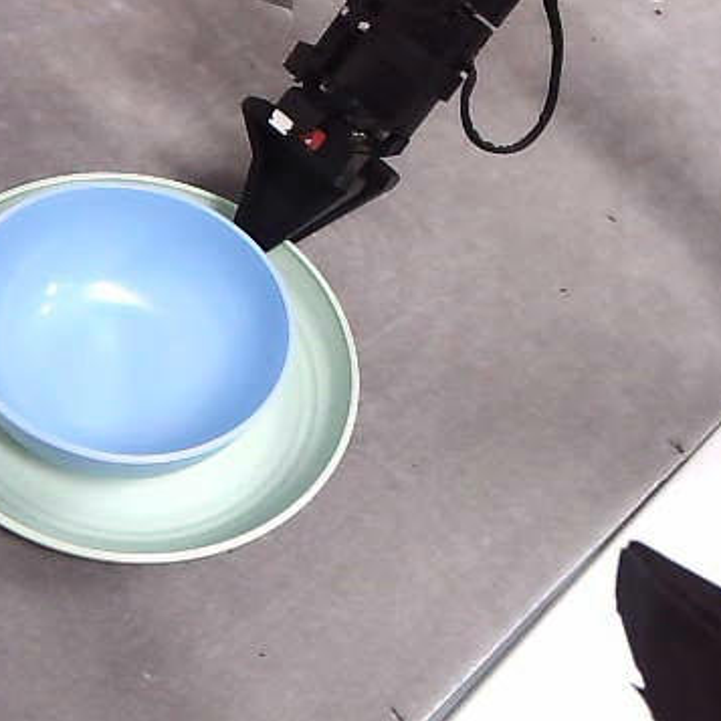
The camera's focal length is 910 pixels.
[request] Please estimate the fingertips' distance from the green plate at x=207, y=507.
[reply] The green plate at x=207, y=507 is 26.5 centimeters away.
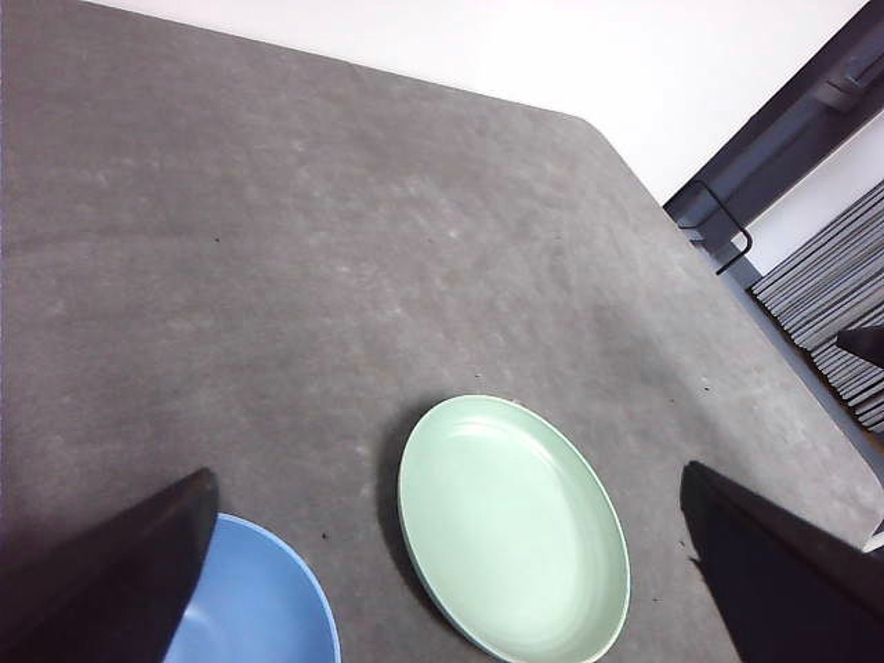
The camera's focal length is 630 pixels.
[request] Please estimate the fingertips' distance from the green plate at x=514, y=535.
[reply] The green plate at x=514, y=535 is 35.8 centimeters away.
